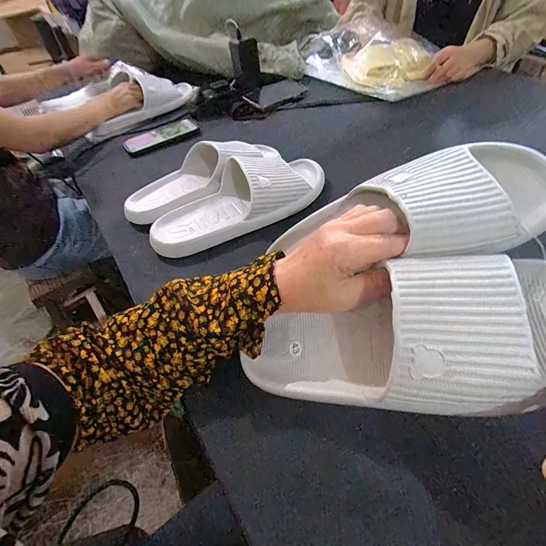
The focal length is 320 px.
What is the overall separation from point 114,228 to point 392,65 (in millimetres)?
856

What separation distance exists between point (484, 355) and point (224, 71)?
1.258 metres

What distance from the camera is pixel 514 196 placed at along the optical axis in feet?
0.840

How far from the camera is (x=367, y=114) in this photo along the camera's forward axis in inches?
27.40

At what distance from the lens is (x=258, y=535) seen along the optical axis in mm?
392

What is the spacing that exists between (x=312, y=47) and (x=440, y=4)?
15.61 inches

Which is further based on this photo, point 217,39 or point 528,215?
point 217,39

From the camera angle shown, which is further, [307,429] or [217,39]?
[217,39]

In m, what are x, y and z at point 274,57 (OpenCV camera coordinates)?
(0.006, -0.664, 0.992)

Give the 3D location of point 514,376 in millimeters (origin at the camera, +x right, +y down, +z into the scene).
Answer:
(148, 64, 198)

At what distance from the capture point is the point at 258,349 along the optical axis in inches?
10.99

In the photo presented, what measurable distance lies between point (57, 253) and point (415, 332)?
94.3 cm

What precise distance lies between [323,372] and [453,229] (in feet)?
0.499

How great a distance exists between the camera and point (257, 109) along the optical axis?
79.8cm

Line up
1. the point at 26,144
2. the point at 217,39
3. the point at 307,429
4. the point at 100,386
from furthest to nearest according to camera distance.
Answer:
the point at 217,39 → the point at 26,144 → the point at 307,429 → the point at 100,386

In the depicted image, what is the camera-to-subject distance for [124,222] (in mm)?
903

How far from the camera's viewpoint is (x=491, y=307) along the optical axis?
210mm

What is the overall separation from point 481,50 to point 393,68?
0.691ft

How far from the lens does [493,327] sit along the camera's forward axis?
0.206 m

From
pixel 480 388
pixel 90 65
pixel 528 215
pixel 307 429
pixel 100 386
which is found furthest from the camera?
pixel 90 65

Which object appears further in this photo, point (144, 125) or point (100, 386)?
point (144, 125)

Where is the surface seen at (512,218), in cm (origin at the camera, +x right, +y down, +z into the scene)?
(17.1, -3.9, 23.0)

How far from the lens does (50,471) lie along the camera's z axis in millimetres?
238
